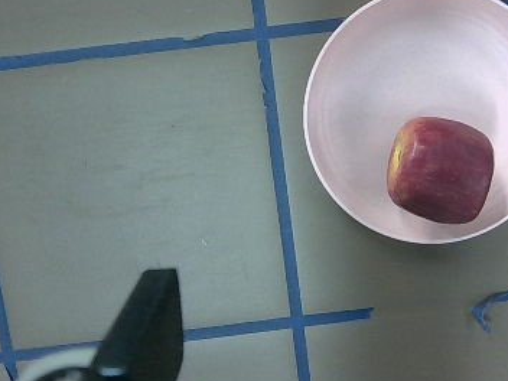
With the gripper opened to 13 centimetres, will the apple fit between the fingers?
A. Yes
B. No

A.

